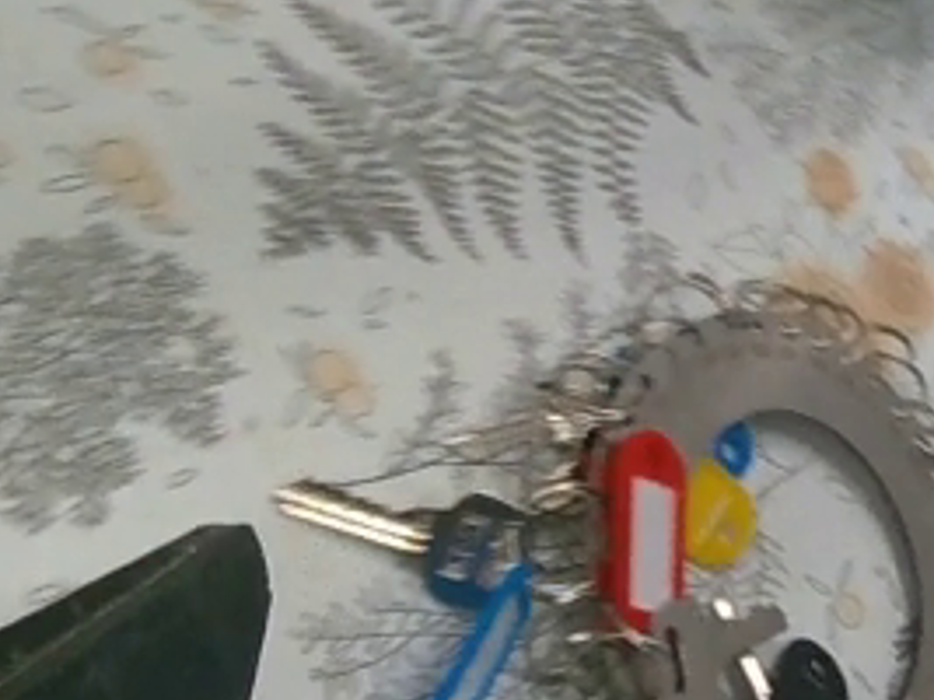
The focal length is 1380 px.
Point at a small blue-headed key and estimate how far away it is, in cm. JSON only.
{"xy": [494, 635], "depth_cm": 28.3}
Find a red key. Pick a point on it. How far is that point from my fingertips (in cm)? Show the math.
Where the fingertips would meet: at (659, 567), depth ~ 14.9 cm
Red key: at (641, 484), depth ~ 30.8 cm
Forward = object depth - fingertip depth = 30.8 - 14.9 = 15.9 cm
Right of the fingertips ~ -0.5 cm
Down from the fingertips ~ 0.1 cm
Distance = sqrt(forward**2 + right**2 + down**2) = sqrt(15.9**2 + (-0.5)**2 + 0.1**2) = 15.9 cm
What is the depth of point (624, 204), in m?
0.361
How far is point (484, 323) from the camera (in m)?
0.320
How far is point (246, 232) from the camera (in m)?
0.291
